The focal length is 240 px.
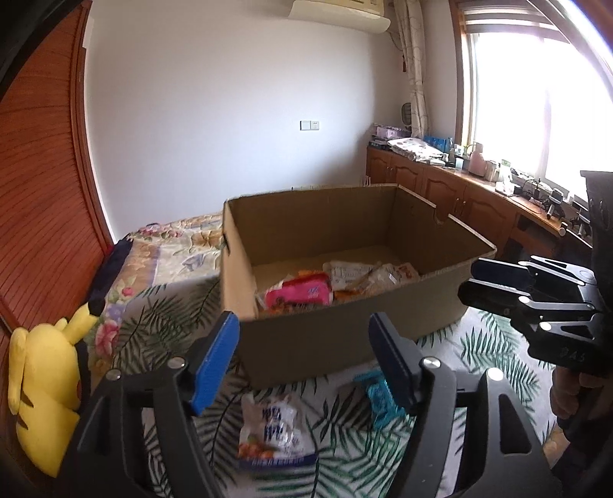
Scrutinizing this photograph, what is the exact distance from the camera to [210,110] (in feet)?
4.821

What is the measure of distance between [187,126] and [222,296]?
187.0 centimetres

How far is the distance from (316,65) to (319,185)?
114.1 centimetres

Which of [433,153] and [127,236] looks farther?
[433,153]

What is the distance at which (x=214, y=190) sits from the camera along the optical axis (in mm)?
1833

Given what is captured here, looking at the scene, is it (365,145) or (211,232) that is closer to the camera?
(211,232)

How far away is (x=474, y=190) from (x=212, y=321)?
1.476 meters

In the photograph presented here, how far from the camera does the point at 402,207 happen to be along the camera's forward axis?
388mm

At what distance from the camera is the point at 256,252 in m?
0.385

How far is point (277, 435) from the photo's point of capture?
0.161m

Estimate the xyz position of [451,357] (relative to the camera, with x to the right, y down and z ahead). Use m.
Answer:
(0.184, 0.130, 0.234)

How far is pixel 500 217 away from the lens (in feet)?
3.144

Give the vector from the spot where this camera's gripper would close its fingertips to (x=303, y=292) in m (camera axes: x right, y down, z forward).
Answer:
(-0.001, 0.011, 0.153)

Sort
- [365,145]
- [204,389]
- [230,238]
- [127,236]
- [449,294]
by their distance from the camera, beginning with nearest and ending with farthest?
1. [204,389]
2. [449,294]
3. [230,238]
4. [127,236]
5. [365,145]

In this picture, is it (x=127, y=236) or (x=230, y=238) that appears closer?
(x=230, y=238)

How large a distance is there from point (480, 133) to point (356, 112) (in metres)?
1.133

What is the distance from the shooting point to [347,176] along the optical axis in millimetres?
2178

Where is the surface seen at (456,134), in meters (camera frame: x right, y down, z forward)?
(1.223, -0.974, 1.432)

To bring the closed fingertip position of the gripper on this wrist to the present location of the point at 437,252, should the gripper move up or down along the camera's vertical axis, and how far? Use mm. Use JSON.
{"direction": "up", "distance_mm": 38}

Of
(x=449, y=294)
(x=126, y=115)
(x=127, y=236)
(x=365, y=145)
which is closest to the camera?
(x=449, y=294)

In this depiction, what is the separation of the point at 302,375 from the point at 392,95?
2491 millimetres

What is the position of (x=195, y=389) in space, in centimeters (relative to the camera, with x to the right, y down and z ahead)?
(-3.6, 4.5, 6.3)

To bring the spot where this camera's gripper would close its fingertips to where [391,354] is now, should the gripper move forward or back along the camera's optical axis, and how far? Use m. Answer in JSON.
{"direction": "back", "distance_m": 0.047}

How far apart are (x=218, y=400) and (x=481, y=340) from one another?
0.344m

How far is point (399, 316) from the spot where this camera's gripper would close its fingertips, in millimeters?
114

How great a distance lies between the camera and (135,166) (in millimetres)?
1453

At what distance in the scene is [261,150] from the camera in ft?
5.882
